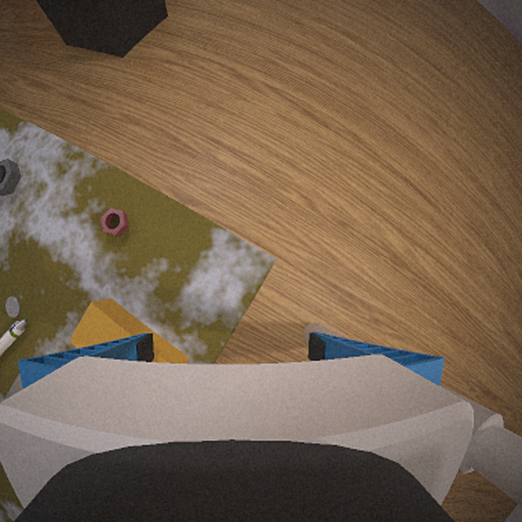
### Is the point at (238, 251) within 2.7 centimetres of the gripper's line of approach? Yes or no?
No.

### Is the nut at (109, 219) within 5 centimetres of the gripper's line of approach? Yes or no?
No.

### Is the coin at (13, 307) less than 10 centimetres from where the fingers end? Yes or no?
No.

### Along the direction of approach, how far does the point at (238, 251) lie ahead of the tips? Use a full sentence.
The forward distance from the fingertips along the tool axis to the point at (238, 251) is 4.2 centimetres.

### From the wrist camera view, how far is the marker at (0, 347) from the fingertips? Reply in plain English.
Straight-line range from the fingertips to the marker at (0, 347): 22.5 centimetres.

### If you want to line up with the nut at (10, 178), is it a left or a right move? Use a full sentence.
The nut at (10, 178) is positioned to the gripper's left.

